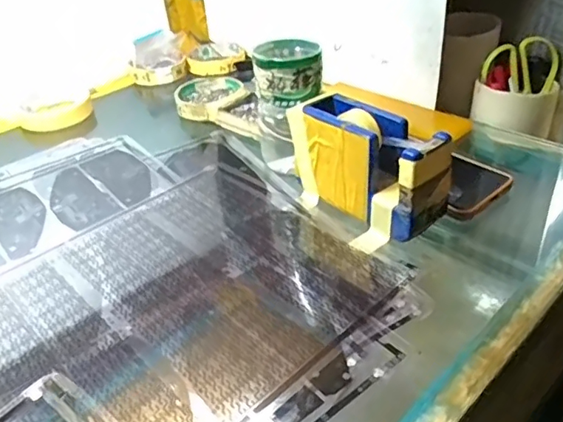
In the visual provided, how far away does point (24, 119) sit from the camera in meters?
0.67

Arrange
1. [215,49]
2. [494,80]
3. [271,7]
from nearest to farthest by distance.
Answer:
[494,80] → [271,7] → [215,49]

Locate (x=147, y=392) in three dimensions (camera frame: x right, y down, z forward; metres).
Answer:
(-0.080, 0.108, 0.319)

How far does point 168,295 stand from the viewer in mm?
388

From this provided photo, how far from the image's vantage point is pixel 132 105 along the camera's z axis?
79.2 cm

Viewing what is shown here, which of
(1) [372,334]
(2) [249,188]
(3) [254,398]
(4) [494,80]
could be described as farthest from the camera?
(4) [494,80]

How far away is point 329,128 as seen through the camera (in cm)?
42.8

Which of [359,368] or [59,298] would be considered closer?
[359,368]

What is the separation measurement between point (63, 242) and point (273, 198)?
184mm

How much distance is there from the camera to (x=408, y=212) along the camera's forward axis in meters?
0.40

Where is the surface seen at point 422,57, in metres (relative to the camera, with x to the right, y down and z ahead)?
(0.154, -0.167, 0.583)

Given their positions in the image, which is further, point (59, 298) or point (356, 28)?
point (356, 28)

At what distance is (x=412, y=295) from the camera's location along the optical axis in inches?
14.39

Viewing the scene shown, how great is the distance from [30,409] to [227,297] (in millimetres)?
139

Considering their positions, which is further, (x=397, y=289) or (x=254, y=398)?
(x=397, y=289)

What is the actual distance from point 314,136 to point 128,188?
197mm

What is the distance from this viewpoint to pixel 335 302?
1.203 ft

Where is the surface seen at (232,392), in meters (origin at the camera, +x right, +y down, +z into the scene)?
(-0.029, 0.107, 0.315)

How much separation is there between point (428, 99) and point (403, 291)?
30.8cm

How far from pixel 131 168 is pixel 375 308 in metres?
0.31

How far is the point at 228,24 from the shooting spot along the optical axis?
2.719 ft

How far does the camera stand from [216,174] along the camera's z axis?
52.8 centimetres

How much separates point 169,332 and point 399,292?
0.16m
